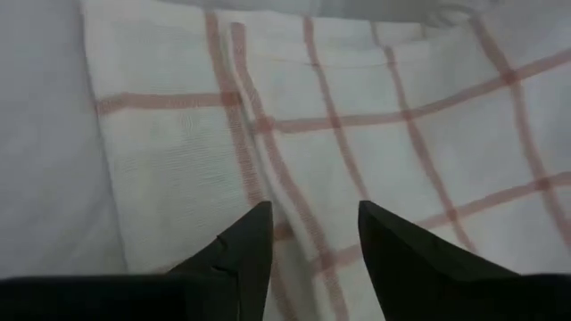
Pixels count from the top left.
Q: For this frame, decide whether the end effector is aligned with the cloth @ column 314, row 114 to within 5 cm.
A: Yes
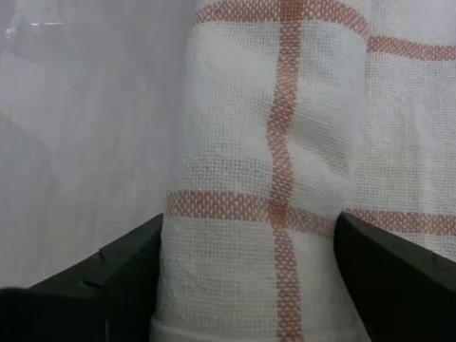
Q: For this frame, decide whether the end effector is aligned with the cloth @ column 356, row 113 to within 2 cm.
A: No
